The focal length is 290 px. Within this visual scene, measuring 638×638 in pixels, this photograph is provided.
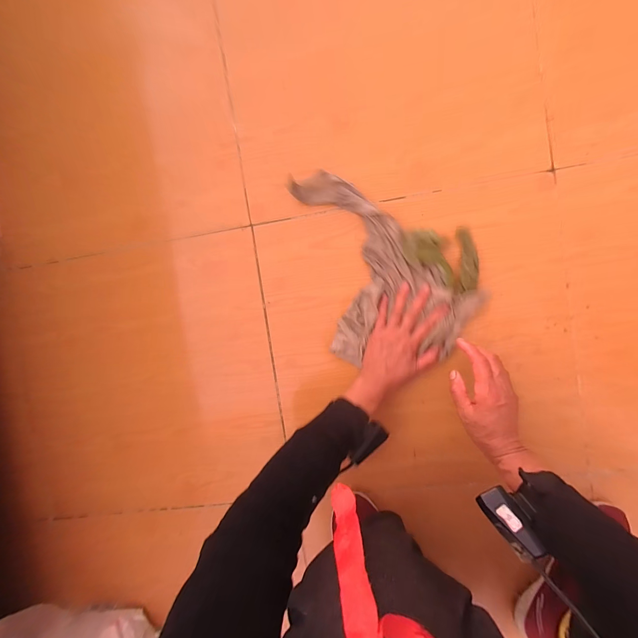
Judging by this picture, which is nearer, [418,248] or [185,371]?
[418,248]

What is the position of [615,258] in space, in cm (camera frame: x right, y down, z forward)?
(46.6, -9.5, 45.7)

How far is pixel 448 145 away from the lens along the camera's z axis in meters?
0.467

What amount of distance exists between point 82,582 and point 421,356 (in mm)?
834

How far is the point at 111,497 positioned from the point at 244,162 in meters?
0.700

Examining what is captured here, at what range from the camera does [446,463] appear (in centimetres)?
50.3

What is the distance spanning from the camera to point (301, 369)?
0.526 m

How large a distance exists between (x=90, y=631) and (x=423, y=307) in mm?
822

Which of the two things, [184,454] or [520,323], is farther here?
[184,454]

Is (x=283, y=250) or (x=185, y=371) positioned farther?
(x=185, y=371)

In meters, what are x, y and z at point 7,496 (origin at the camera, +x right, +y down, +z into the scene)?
(-0.657, 0.374, 0.612)

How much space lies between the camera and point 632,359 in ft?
1.516

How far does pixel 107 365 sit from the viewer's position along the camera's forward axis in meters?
0.551

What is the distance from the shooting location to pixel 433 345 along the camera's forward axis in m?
0.468

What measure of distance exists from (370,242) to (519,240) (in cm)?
24.0

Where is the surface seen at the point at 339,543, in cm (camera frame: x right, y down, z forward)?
(1.4, 15.8, 20.5)

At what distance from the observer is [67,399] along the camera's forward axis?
1.810ft

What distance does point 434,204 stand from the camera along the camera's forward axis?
483 mm

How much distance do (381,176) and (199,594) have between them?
0.584 metres

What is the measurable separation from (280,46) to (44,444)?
2.818 feet

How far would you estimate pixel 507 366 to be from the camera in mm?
487
